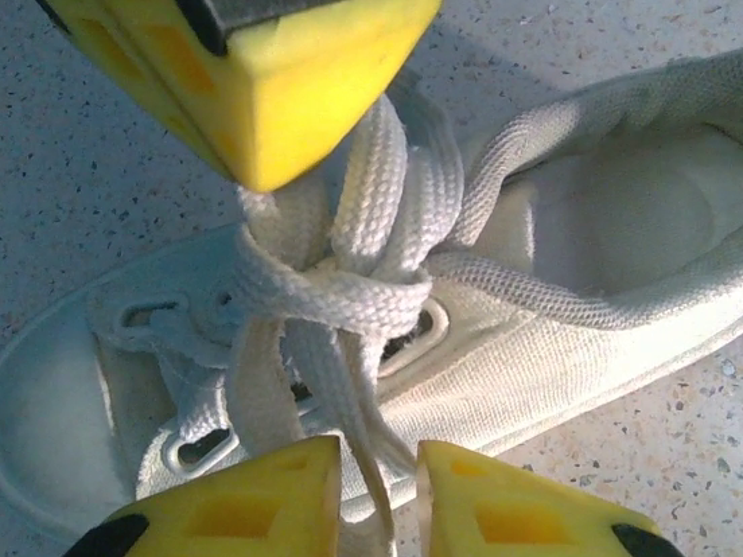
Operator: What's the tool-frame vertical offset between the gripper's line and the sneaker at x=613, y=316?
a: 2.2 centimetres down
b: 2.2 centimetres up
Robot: b
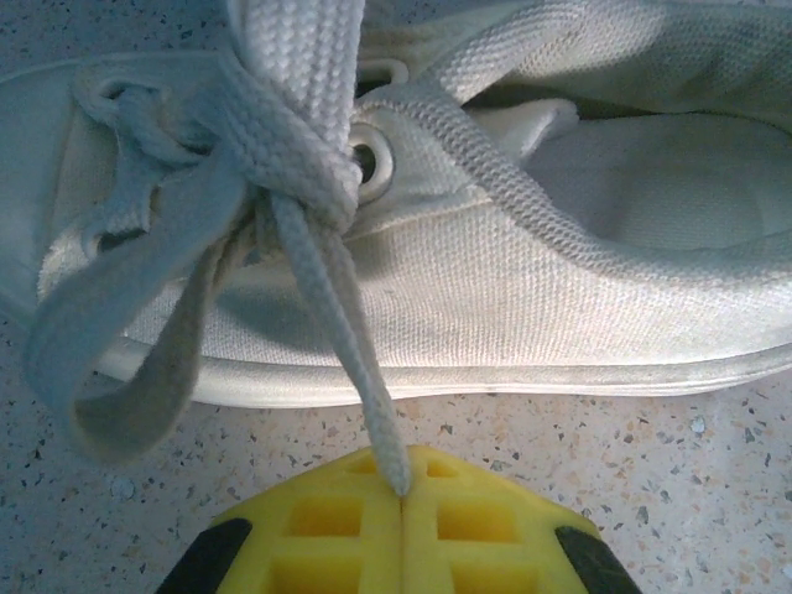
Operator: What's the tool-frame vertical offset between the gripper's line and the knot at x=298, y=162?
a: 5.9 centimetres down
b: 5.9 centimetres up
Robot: b
